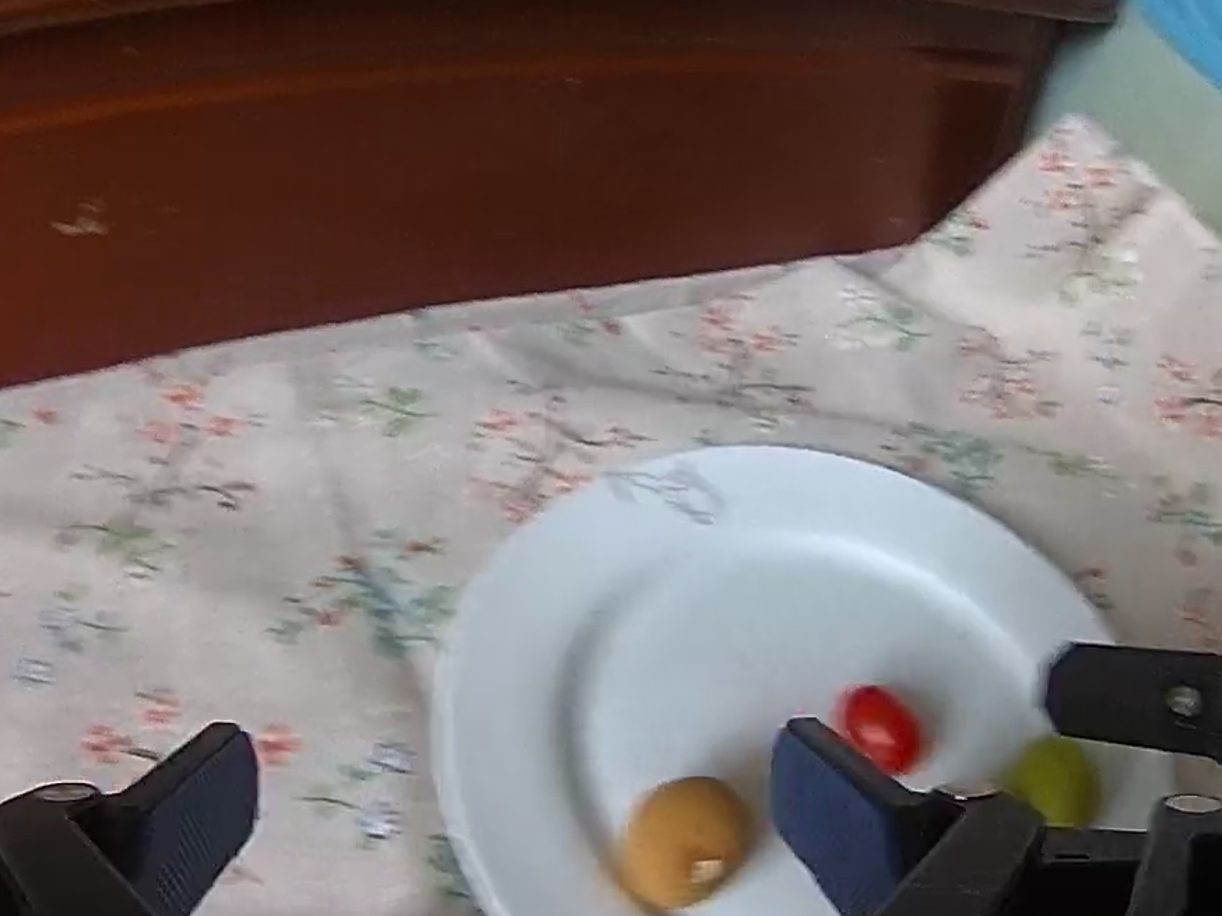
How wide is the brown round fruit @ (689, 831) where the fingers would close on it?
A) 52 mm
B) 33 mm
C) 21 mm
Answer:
B) 33 mm
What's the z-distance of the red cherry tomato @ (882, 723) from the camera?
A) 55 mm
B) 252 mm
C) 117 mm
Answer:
B) 252 mm
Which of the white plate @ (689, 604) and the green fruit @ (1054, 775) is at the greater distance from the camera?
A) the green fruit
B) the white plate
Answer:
B) the white plate
